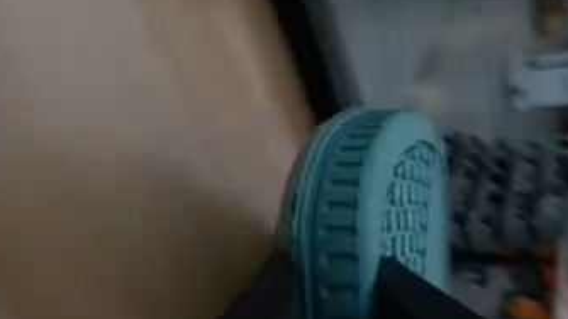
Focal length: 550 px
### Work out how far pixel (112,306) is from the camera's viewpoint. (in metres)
0.158 metres.

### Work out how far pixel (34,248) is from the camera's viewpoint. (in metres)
0.137 metres.

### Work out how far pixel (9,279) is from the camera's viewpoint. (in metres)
0.131 metres.

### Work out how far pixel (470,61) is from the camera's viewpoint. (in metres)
4.341 metres.

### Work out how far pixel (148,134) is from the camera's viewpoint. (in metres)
0.174 metres.

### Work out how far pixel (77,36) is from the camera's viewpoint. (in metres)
0.153 metres.

